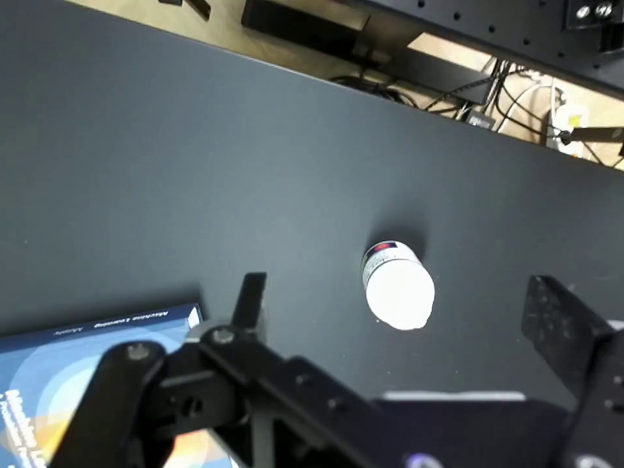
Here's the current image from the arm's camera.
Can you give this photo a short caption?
Robot gripper above a dark tabletop
What's the depth to the bottle seen at (399, 293) in centimetres? Digits only.
37.4
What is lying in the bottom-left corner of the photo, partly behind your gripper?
A book with a blue cover
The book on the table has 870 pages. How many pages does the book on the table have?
The book has 870 pages.
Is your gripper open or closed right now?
Open
